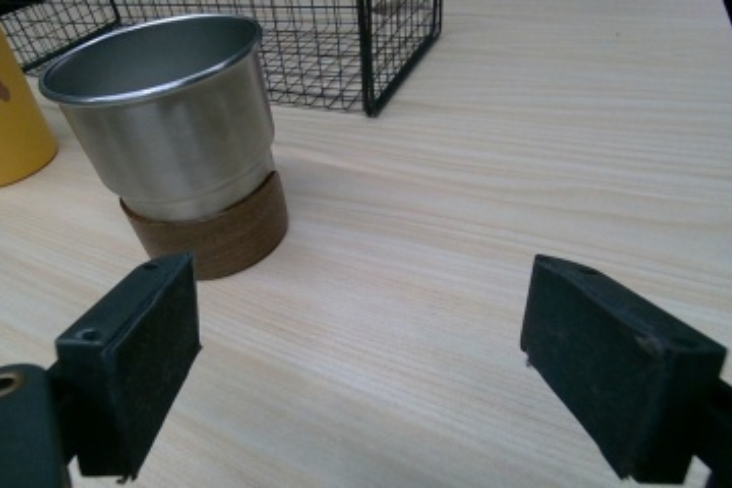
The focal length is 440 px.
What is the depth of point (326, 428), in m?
0.133
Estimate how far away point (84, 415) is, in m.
0.064
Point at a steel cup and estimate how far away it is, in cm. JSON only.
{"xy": [169, 123], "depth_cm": 13.8}
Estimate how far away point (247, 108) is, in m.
0.153
